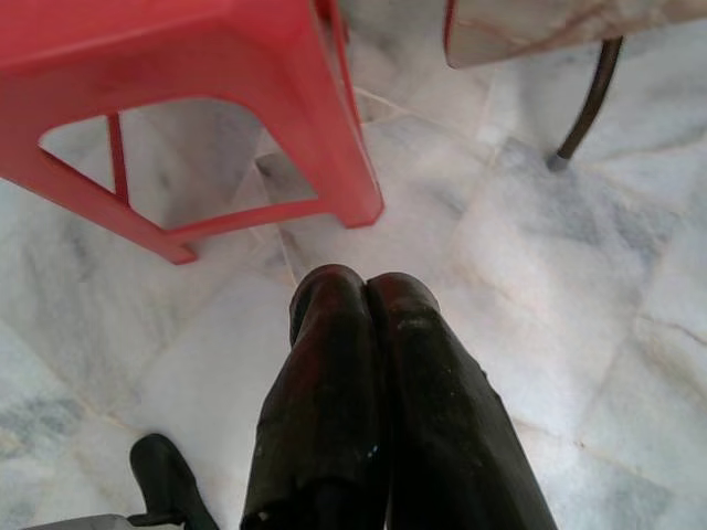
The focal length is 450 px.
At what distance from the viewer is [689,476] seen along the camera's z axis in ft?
1.902

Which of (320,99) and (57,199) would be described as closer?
(320,99)

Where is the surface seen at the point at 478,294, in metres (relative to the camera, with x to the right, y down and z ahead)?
(0.188, 0.049, 0.629)

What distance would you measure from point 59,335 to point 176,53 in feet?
2.025

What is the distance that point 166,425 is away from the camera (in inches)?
25.41

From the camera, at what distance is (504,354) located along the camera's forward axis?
0.617m

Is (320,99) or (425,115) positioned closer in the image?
(320,99)

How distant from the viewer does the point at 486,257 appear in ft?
2.078

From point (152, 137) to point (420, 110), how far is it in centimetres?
41.8

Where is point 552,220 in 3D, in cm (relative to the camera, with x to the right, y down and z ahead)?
(29.7, -5.8, 63.2)

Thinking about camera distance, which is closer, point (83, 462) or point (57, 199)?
point (57, 199)

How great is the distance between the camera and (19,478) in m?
0.659

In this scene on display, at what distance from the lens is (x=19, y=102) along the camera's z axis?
24.7 cm

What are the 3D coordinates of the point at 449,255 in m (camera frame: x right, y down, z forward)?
(0.147, -0.007, 0.638)

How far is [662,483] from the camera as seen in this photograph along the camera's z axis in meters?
0.582

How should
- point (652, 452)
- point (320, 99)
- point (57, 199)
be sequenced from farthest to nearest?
1. point (652, 452)
2. point (57, 199)
3. point (320, 99)

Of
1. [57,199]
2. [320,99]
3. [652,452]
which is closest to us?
[320,99]

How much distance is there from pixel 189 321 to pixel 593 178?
0.632 meters

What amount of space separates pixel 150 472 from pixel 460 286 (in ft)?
1.652

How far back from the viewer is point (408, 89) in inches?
26.29

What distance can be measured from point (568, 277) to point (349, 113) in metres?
0.415

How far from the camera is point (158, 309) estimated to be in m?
0.665

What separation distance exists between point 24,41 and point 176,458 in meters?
0.568
